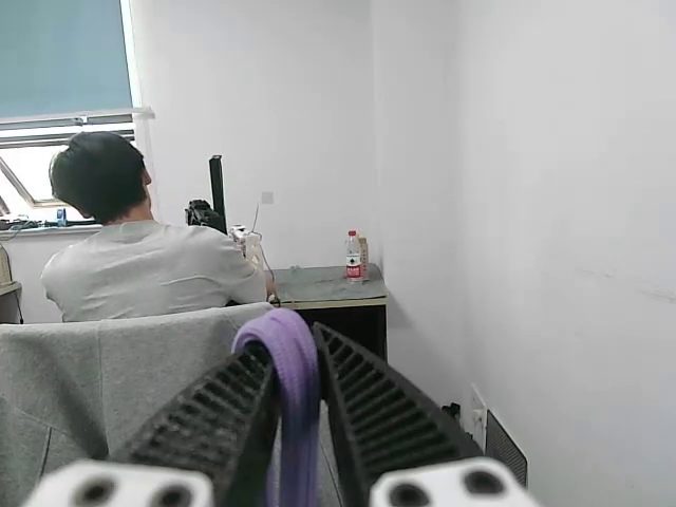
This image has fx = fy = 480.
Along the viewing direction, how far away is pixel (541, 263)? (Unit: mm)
approx. 1084 millimeters

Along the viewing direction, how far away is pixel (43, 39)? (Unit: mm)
approx. 2139 millimeters

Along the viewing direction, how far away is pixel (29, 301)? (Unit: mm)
approx. 2320 millimeters

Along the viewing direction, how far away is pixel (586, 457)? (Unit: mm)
approx. 937 millimeters

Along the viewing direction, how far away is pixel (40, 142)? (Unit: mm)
approx. 2196 millimeters

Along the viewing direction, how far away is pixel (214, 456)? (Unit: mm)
approx. 87 millimeters

